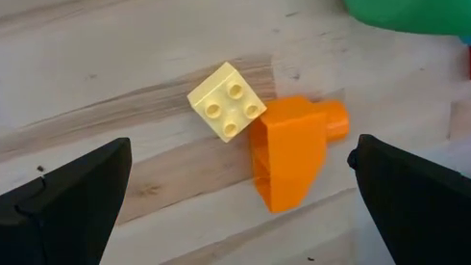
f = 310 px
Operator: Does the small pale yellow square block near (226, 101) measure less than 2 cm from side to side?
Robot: no
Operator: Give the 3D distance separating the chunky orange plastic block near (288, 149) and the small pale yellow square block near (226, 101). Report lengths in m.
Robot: approximately 0.046 m
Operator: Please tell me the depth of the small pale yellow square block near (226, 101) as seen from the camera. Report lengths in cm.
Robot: approximately 17.0 cm
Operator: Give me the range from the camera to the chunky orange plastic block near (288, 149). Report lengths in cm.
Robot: approximately 17.7 cm
